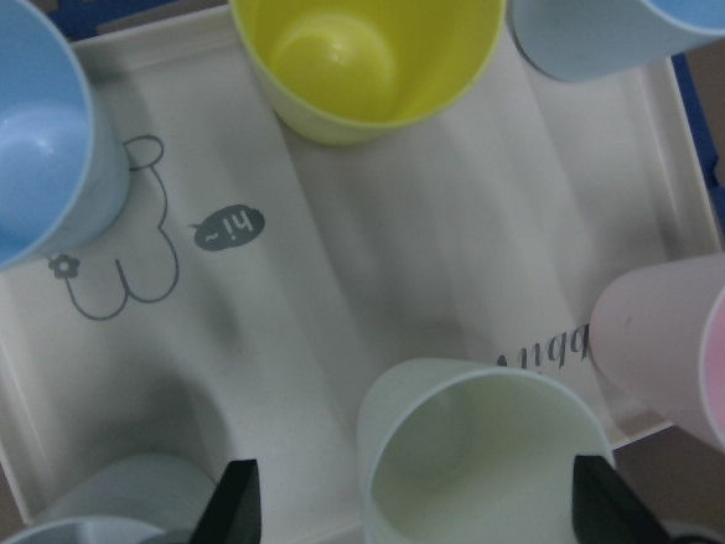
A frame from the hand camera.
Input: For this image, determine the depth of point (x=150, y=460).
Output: Around 226 mm.
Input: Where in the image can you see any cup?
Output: (x=483, y=465)
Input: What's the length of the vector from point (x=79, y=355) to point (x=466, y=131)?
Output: Around 180 mm.
